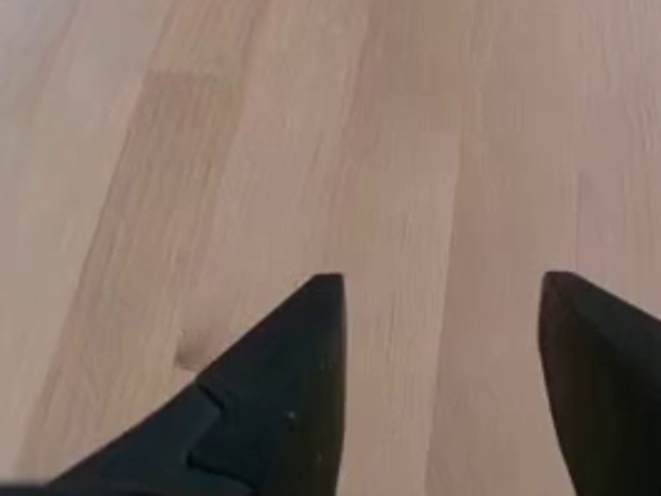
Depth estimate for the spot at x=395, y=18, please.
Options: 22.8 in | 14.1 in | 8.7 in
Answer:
14.1 in
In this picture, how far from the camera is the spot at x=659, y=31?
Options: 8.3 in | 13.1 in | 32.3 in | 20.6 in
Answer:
13.1 in
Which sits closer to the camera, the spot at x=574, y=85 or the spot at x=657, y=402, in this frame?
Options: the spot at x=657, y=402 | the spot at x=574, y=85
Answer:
the spot at x=657, y=402
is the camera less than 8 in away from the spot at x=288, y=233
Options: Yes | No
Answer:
No
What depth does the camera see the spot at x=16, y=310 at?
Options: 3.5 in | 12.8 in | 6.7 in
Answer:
12.8 in
